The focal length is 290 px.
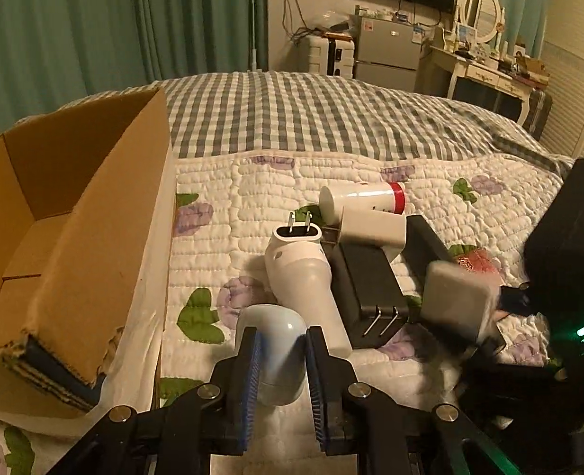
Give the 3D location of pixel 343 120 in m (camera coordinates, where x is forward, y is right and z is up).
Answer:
(0.347, 0.065, 0.149)

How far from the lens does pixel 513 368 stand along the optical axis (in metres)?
0.105

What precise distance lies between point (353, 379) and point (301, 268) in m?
0.107

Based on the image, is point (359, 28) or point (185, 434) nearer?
point (185, 434)

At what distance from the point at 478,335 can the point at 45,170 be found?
0.372 m

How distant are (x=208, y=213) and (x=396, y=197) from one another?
17.1cm

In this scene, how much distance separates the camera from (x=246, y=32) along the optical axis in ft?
5.474

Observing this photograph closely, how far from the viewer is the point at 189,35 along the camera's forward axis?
1.617 metres

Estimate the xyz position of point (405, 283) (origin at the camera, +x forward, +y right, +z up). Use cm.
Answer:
(22.7, 9.4, -3.6)

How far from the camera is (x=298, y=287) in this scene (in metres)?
0.180

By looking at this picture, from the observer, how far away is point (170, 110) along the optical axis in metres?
0.340

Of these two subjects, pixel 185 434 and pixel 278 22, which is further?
pixel 278 22

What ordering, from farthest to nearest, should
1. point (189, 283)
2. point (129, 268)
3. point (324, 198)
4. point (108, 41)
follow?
1. point (108, 41)
2. point (324, 198)
3. point (189, 283)
4. point (129, 268)

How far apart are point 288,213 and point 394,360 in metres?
0.150

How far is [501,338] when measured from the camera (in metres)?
0.168

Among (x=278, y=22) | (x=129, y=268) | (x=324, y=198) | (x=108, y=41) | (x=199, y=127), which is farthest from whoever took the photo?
(x=278, y=22)

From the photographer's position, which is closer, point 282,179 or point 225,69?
point 282,179

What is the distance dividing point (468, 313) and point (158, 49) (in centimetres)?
231.6

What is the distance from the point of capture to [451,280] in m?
0.160

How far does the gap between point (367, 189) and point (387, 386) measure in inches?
6.49

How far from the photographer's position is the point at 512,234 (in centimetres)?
23.8

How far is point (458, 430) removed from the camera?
0.174 feet

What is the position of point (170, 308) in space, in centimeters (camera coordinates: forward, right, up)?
(19.1, -8.6, -4.9)
